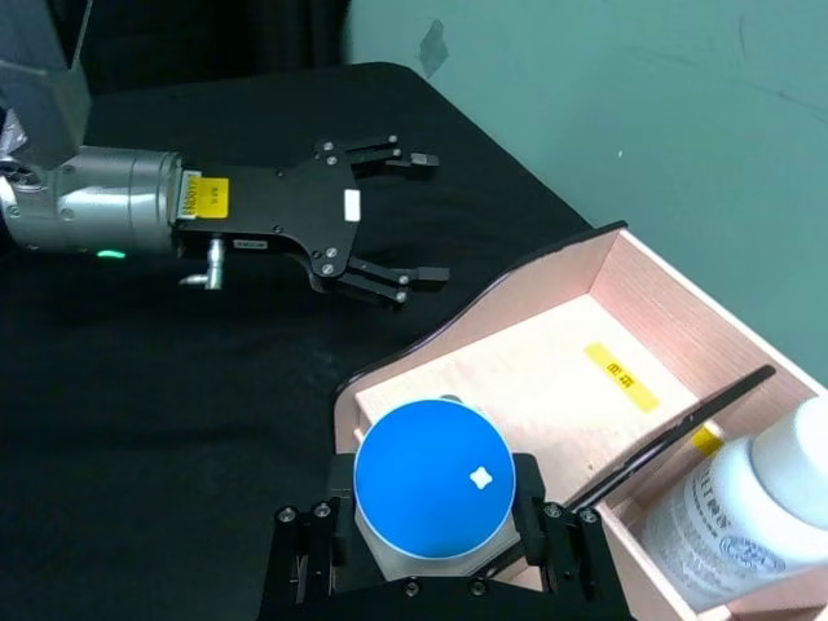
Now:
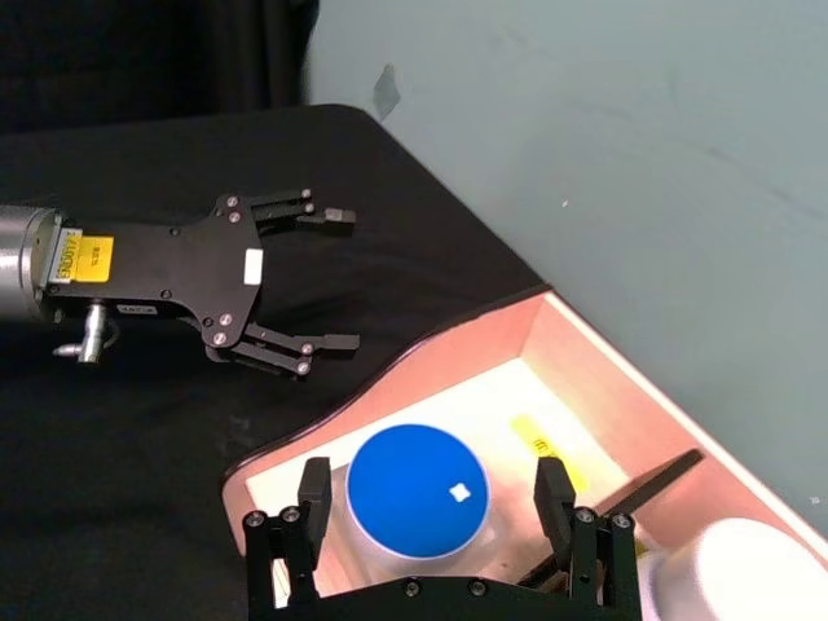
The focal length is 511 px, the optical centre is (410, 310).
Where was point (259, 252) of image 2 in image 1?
[356, 192]
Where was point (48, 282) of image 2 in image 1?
[176, 218]
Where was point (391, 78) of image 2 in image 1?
[439, 34]
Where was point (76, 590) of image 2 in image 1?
[199, 494]
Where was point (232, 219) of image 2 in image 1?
[329, 162]
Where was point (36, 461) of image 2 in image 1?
[148, 388]
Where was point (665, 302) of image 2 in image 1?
[721, 247]
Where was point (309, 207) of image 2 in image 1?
[397, 152]
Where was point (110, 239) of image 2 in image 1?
[226, 180]
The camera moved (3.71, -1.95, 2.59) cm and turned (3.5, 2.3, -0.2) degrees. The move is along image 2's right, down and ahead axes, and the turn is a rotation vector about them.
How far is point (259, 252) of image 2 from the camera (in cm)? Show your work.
Match in image 1: (356, 192)
Lens distortion: small
Without the rotation = (356, 192) rotated by (-3.5, -2.3, 0.2) degrees = (336, 224)
Parallax in x = 336 - 259 = 77 px
Pixels from centre = 336 - 410 = -74 px
Depth = (focal length * move right - pixels from centre * move ahead) / parallax = (511 * 3.71 - (-74) * 2.59) / 77 = (1895.81 - (-191.66)) / 77 = 2087.47 / 77 = 27.1 cm
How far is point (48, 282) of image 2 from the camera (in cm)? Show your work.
Match in image 1: (176, 218)
Lens distortion: small
Without the rotation = (176, 218) rotated by (-3.5, -2.3, 0.2) degrees = (153, 248)
Parallax in x = 153 - 48 = 105 px
Pixels from centre = 153 - 410 = -257 px
Depth = (focal length * move right - pixels from centre * move ahead) / parallax = (511 * 3.71 - (-257) * 2.59) / 105 = (1895.81 - (-665.63)) / 105 = 2561.44 / 105 = 24.4 cm
